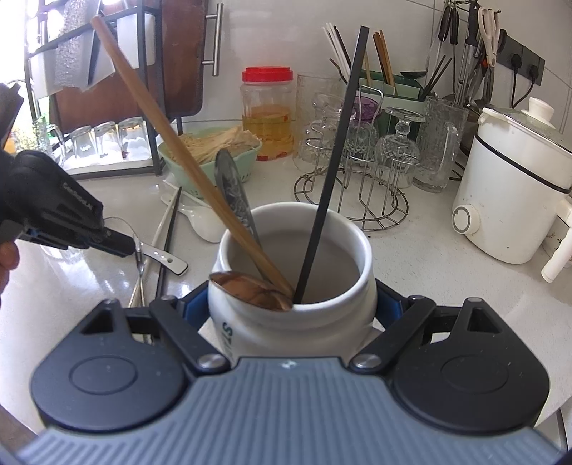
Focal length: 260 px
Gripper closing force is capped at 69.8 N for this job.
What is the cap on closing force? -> The closing force is capped at 69.8 N.
From the camera, how far is point (372, 187)? Use a full sentence. -> Along the camera's viewing axis, point (372, 187) is 0.387 meters out.
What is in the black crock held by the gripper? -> The crock is white, not black, and it holds a few long utensils.
Please estimate how far point (365, 211) lies from the red-lidded jar at pixel (267, 111). Use a full sentence. -> The real-world distance between point (365, 211) and the red-lidded jar at pixel (267, 111) is approximately 0.244 meters.
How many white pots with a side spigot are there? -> Just one.
i need the depth for the red-lidded jar at pixel (267, 111)
Use a full sentence. -> The distance from the camera to the red-lidded jar at pixel (267, 111) is 0.436 meters.
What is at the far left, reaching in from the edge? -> It is a black gripper device holding a thin, curved metal utensil.
